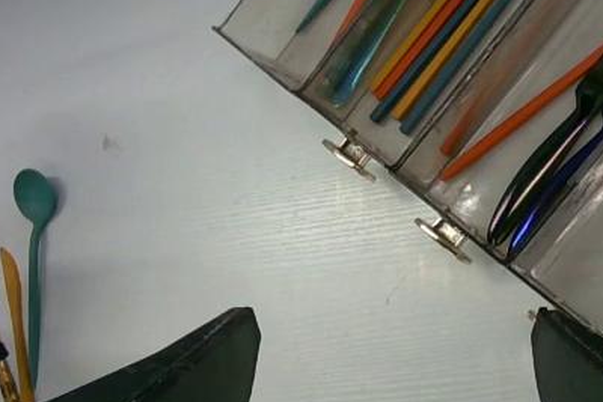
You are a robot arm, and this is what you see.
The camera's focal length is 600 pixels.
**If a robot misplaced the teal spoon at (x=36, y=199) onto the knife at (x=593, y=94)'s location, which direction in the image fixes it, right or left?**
left

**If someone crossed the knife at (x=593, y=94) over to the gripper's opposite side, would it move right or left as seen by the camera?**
left

